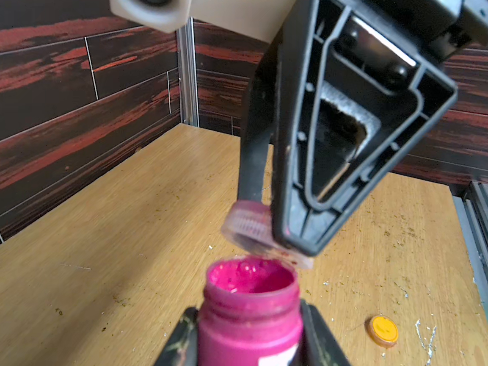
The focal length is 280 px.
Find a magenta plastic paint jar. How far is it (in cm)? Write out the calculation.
Location: (250, 320)
Edge pixels: (198, 332), (301, 332)
Span in the image = 301 - 198 = 103 px
Actual span ≈ 2.8 cm
Distance from the camera = focal length × actual span / span in the image = 280 × 2.8 / 103 = 7.6 cm
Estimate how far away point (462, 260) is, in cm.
45.2
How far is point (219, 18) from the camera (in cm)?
13.7
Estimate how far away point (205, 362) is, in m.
0.075
